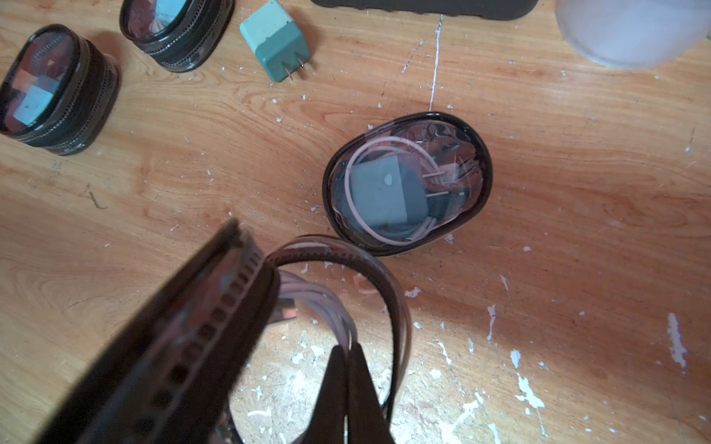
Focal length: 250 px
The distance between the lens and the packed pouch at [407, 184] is six inches.
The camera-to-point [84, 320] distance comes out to eight inches.
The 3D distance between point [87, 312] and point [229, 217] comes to six inches.
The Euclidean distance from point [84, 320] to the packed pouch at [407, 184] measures eleven inches.
